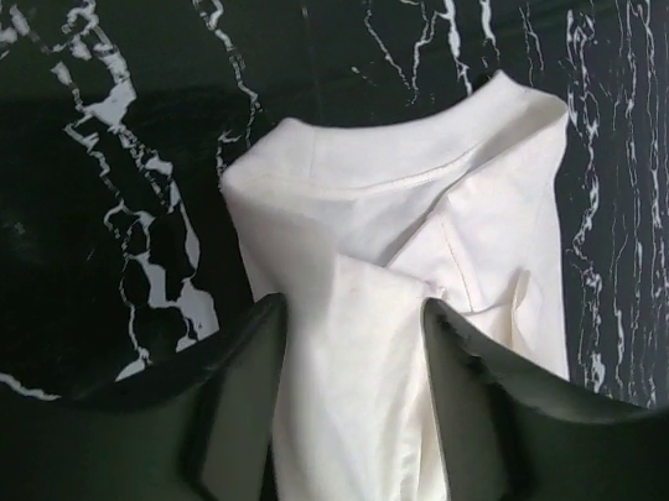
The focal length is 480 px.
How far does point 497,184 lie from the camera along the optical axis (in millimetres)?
247

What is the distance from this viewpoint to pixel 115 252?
14.2 centimetres

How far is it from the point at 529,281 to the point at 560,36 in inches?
6.63

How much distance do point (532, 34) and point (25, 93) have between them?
0.890 ft

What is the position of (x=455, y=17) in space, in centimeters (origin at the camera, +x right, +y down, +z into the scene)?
(6.0, -11.6, 23.6)

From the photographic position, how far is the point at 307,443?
6.59 inches

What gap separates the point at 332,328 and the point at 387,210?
0.06 m

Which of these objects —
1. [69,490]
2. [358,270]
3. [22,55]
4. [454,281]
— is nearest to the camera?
[69,490]

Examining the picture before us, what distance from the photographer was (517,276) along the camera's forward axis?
268mm

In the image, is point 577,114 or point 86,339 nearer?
point 86,339

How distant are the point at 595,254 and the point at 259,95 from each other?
0.31 m

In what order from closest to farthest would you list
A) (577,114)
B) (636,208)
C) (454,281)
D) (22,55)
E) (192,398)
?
(192,398)
(22,55)
(454,281)
(577,114)
(636,208)

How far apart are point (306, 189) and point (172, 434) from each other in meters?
0.12

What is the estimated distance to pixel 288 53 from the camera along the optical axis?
0.572 feet

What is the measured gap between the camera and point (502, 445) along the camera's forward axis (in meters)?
0.07

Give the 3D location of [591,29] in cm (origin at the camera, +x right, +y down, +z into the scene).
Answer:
(18.8, -16.2, 34.0)

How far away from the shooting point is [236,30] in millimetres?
161

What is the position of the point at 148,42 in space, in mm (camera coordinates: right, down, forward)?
(-55, -61, 143)

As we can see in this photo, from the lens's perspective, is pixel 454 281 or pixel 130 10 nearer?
pixel 130 10

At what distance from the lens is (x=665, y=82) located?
0.46 metres

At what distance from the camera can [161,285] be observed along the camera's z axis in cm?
15.1

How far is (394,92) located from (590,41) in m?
0.22

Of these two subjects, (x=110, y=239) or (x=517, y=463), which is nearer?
(x=517, y=463)
